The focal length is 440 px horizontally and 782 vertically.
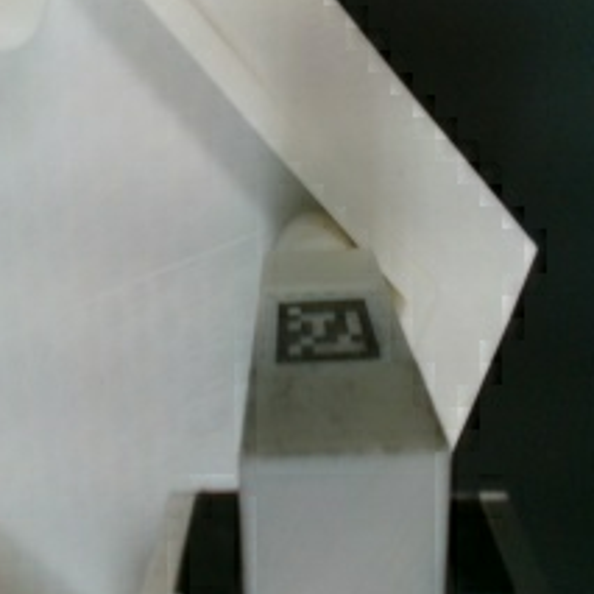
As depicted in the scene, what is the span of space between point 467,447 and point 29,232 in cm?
15.7

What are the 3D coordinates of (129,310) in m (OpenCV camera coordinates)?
(-0.057, 0.003, 0.151)

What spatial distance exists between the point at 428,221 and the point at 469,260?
0.044ft

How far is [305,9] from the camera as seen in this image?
10.9 centimetres

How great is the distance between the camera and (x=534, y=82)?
14.1 cm

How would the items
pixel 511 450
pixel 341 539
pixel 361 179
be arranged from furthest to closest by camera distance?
1. pixel 511 450
2. pixel 361 179
3. pixel 341 539

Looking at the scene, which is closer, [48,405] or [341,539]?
[341,539]

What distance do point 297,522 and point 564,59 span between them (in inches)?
5.19

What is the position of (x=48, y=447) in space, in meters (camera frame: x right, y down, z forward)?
(-0.088, 0.030, 0.159)

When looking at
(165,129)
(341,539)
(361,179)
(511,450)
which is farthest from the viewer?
(511,450)

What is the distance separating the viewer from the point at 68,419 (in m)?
0.157

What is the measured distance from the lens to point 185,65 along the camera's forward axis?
138 mm

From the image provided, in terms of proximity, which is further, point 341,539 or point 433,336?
point 433,336

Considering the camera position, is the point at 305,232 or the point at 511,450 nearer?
the point at 305,232

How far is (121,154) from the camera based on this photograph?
5.60 inches

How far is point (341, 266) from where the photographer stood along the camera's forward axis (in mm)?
101

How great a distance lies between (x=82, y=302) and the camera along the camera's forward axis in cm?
15.0

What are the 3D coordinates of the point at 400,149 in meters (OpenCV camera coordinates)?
(0.027, -0.022, 0.115)

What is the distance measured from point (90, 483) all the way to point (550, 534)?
17.1cm

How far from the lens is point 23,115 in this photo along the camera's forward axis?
0.140 metres

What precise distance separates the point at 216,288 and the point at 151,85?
41mm

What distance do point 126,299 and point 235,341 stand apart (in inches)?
1.46

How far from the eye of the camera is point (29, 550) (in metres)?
0.166
